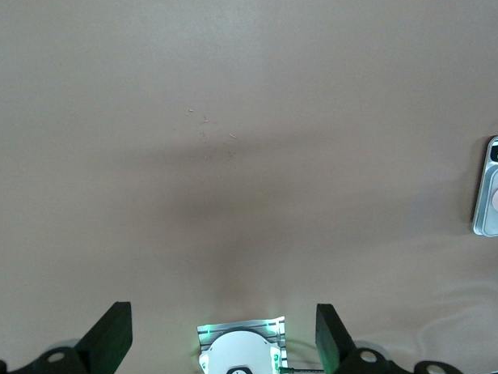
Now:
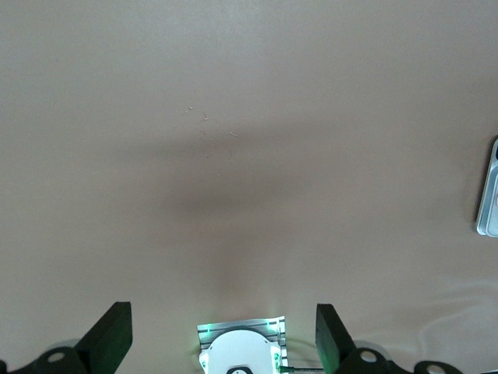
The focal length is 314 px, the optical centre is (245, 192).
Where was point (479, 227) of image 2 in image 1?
[475, 228]
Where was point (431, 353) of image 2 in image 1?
[430, 353]
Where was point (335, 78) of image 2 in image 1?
[331, 80]
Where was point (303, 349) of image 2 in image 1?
[303, 350]
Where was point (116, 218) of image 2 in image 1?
[117, 219]
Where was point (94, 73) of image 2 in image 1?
[97, 76]
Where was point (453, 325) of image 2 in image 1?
[452, 325]
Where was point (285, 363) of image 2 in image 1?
[285, 365]
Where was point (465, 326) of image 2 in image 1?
[464, 327]
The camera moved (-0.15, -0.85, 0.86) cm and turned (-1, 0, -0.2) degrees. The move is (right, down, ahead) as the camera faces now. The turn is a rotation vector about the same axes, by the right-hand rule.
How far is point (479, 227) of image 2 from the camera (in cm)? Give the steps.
Same point in image 1: (475, 228)
Lens distortion: small
Corrected for the turn = (475, 228) rotated by (1, 0, 0.2) degrees = (474, 223)
Parallax in x = 474 - 479 = -5 px, too small to triangulate
Depth ≈ 61.7 cm
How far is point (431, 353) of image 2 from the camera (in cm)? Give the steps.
Same point in image 1: (430, 353)
Lens distortion: small
Corrected for the turn = (430, 353) rotated by (1, 0, 0.2) degrees = (428, 347)
Parallax in y = 347 - 353 = -6 px, too small to triangulate
Depth ≈ 77.4 cm
